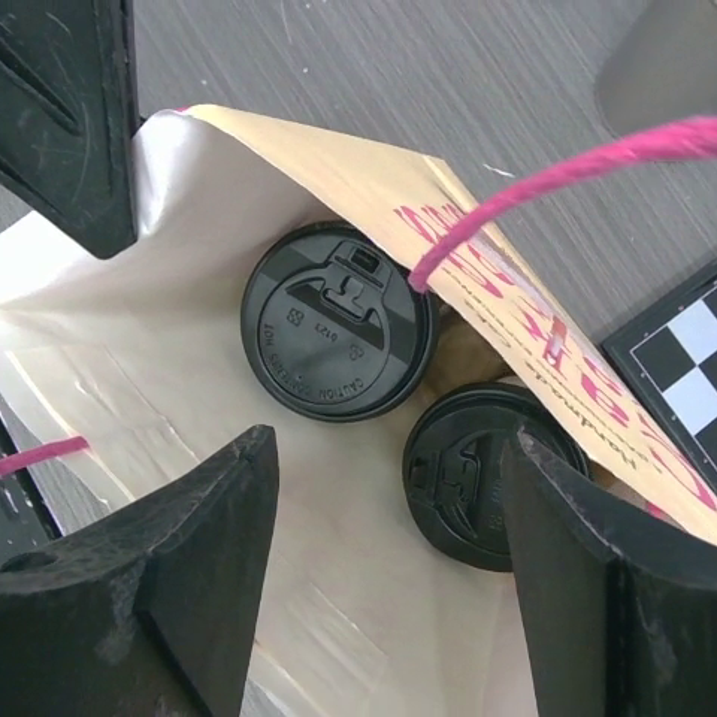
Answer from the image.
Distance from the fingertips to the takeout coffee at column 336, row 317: 146 mm.
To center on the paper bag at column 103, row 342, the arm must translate left.
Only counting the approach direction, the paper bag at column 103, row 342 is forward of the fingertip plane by 68 mm.
